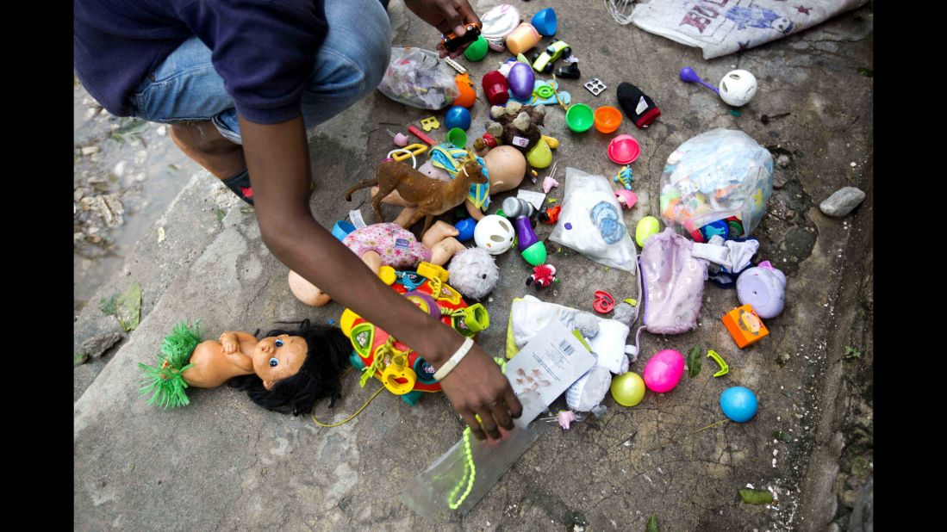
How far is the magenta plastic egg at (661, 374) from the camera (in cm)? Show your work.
Edges: (663, 349), (663, 393)
Actual size ≈ 16.6 cm
Size in the image = 393 - 349 = 44 px
Focal length ≈ 580 px
Distance = focal length · actual size / size in the image = 580 · 16.6 / 44 = 218.8 cm
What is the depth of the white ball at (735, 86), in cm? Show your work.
Edges: (717, 88), (758, 88)
Actual size ≈ 19.4 cm
Size in the image = 758 - 717 = 41 px
Distance = focal length · actual size / size in the image = 580 · 19.4 / 41 = 274.4 cm
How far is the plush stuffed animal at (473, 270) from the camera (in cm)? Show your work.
Edges: (473, 246), (474, 300)
Actual size ≈ 20.9 cm
Size in the image = √((474 - 473)² + (300 - 246)²) = 54 px
Distance = focal length · actual size / size in the image = 580 · 20.9 / 54 = 224.5 cm
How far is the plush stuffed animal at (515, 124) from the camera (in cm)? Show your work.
Edges: (485, 125), (543, 125)
Actual size ≈ 26.0 cm
Size in the image = 543 - 485 = 58 px
Distance = focal length · actual size / size in the image = 580 · 26.0 / 58 = 260.0 cm
